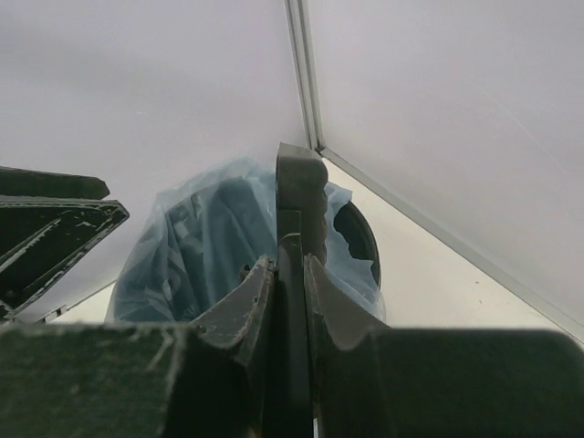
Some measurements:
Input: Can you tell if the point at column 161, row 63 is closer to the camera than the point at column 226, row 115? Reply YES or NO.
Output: YES
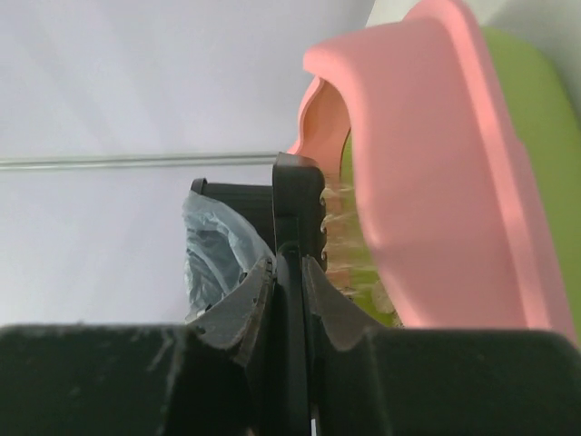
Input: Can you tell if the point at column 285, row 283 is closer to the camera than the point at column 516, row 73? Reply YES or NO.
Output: YES
